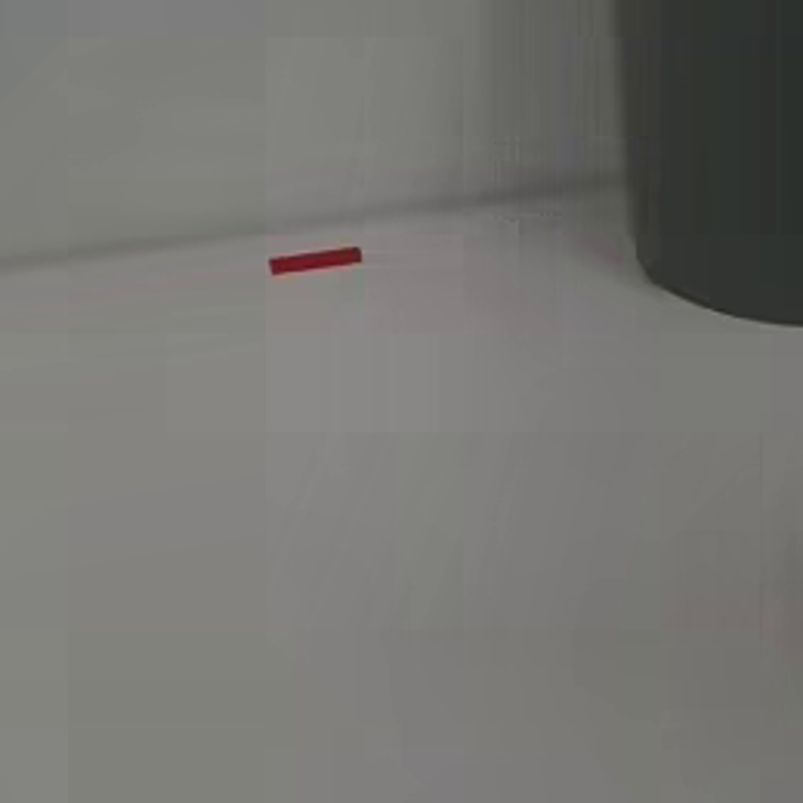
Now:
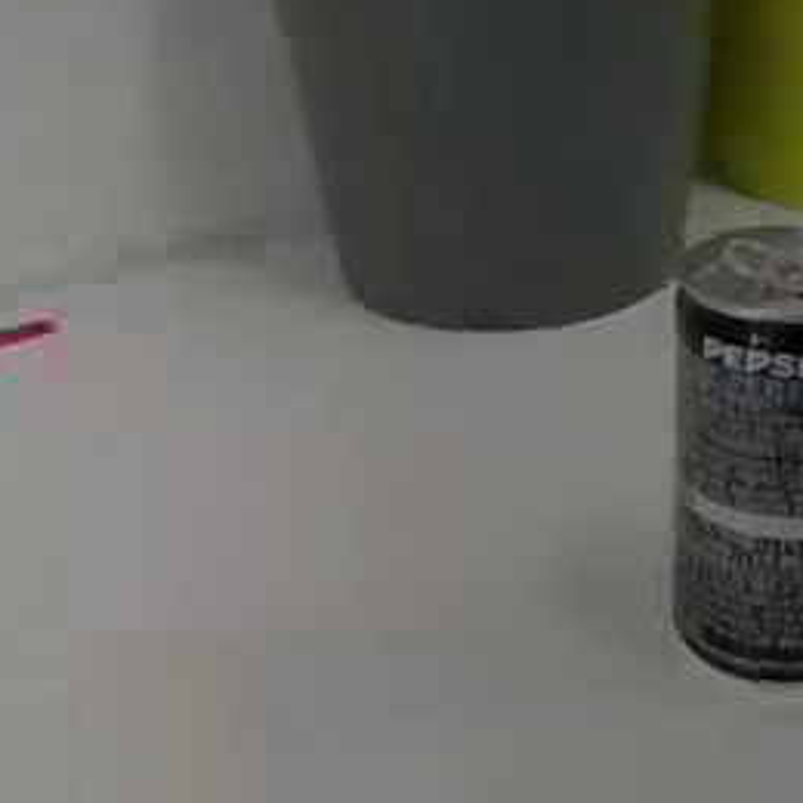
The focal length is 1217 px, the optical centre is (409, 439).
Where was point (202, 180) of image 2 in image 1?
[515, 133]
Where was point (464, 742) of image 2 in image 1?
[702, 726]
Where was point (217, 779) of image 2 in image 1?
[485, 717]
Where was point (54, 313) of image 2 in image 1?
[365, 244]
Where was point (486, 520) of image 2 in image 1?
[746, 519]
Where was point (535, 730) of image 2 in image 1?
[767, 728]
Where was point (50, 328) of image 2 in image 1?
[359, 258]
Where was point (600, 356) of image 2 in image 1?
out of view
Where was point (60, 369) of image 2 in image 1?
[369, 303]
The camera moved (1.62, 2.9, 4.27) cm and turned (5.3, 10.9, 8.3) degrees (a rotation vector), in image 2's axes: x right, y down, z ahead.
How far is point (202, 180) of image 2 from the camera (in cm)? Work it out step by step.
Same point in image 1: (515, 133)
Lens distortion: small
With the camera's turn undone = (515, 133) rotated by (-5.3, -10.9, -8.3) degrees = (247, 254)
Parallax in y = 254 - 180 = 74 px
Pixels from centre = 254 - 439 = -185 px
Depth = (focal length · move down - pixels from centre · move ahead) / parallax = (1217 · 2.9 - (-185) · 4.27) / 74 = (3529.3 - (-789.95)) / 74 = 4319.25 / 74 = 58.4 cm
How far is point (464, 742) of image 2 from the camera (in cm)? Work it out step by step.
Same point in image 1: (702, 726)
Lens distortion: small
With the camera's turn undone = (702, 726) rotated by (-5.3, -10.9, -8.3) degrees = (516, 808)
Parallax in y = 808 - 742 = 66 px
Pixels from centre = 808 - 439 = 369 px
Depth = (focal length · move down - pixels from centre · move ahead) / parallax = (1217 · 2.9 - 369 · 4.27) / 66 = (3529.3 - 1575.63) / 66 = 1953.67 / 66 = 29.6 cm
